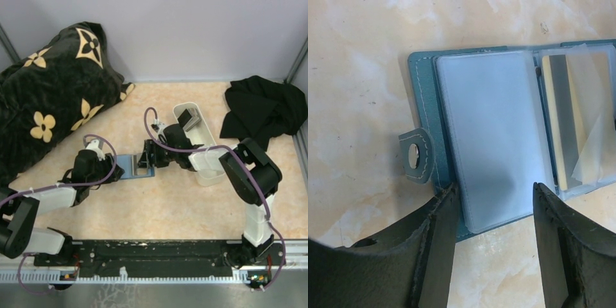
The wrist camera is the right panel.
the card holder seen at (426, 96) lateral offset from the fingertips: 36 mm to the left
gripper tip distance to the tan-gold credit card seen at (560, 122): 64 mm
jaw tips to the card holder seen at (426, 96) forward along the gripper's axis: 35 mm
